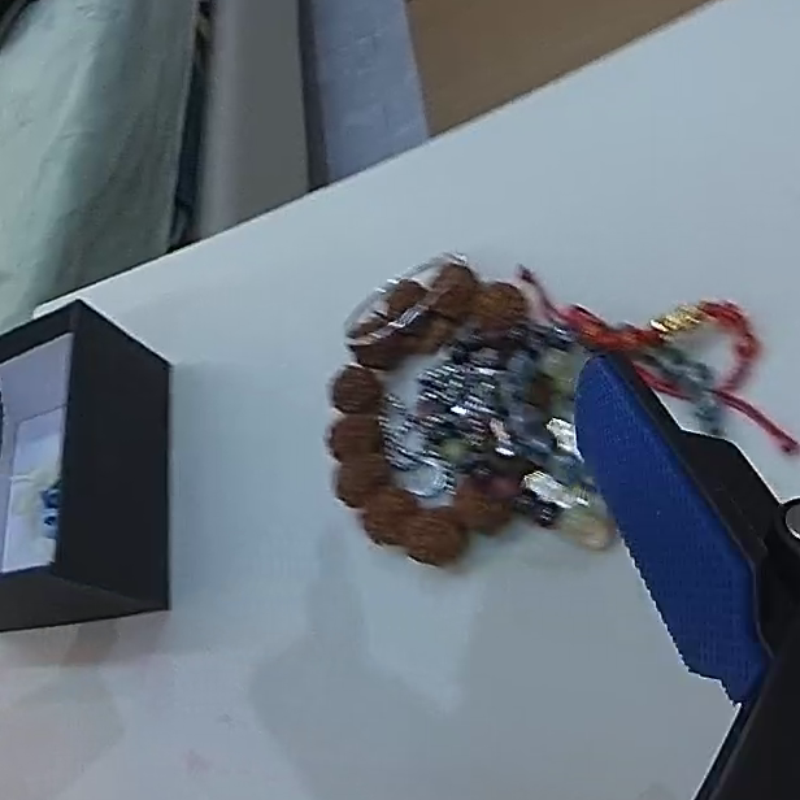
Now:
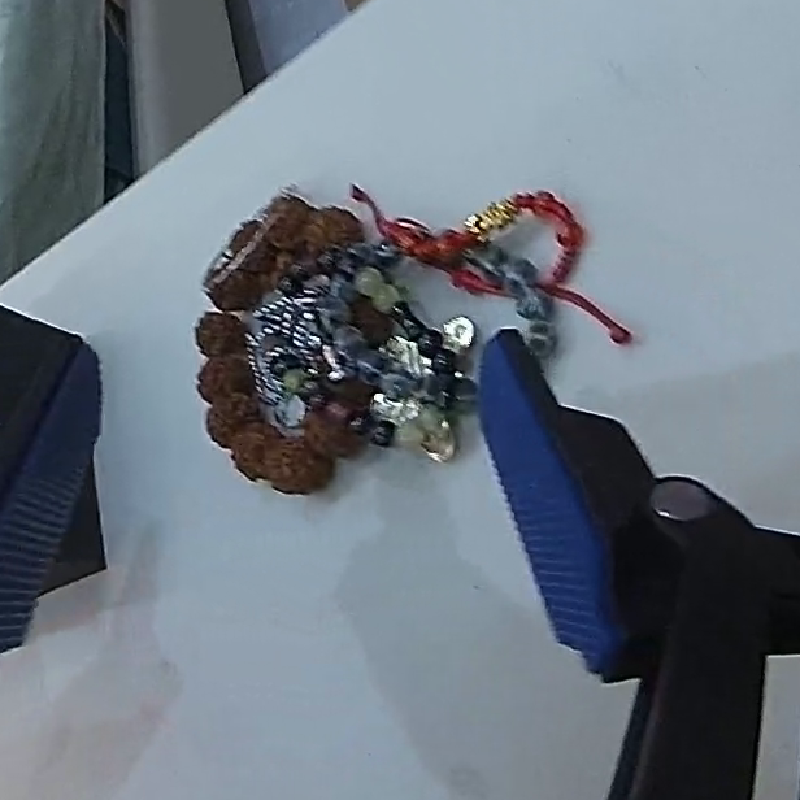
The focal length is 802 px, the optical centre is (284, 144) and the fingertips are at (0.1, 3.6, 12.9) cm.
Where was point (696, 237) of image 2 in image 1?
out of view
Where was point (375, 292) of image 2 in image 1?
[560, 374]
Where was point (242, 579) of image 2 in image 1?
[341, 643]
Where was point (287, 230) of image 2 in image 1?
[458, 298]
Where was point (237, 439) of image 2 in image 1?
[370, 501]
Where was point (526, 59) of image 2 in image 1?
[710, 173]
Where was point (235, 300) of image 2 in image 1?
[378, 358]
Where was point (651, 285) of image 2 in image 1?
out of view
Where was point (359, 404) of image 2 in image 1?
[517, 482]
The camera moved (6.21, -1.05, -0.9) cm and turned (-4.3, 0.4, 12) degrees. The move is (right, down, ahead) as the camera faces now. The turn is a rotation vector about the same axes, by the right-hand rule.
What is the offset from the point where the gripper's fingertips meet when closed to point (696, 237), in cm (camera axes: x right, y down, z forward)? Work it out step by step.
Same point in image 1: out of view, so can't triangulate
Depth ≈ 19.0 cm
Right of the camera ≈ 10.8 cm
Down from the camera ≈ 2.4 cm
Offset = (right, down, depth) − fingertips = (10.8, 2.4, 19.0) − (0.1, 3.6, 12.9) = (10.7, -1.2, 6.1) cm
Would the fingertips close on that exact spot? no
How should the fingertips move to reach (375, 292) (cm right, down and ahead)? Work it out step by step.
Same point in image 1: (560, 374)
Lens distortion: too large to triangulate
Depth ≈ 23.0 cm
Right of the camera = (x − centre x) × depth ÷ focal length = (375 − 284) × 23.0 ÷ 802 = 2.6 cm
Down from the camera = (y − centre y) × depth ÷ focal length = (292 − 144) × 23.0 ÷ 802 = 4.2 cm
Offset = (right, down, depth) − fingertips = (2.6, 4.2, 23.0) − (0.1, 3.6, 12.9) = (2.5, 0.6, 10.1) cm
Would the fingertips close on that exact spot? no
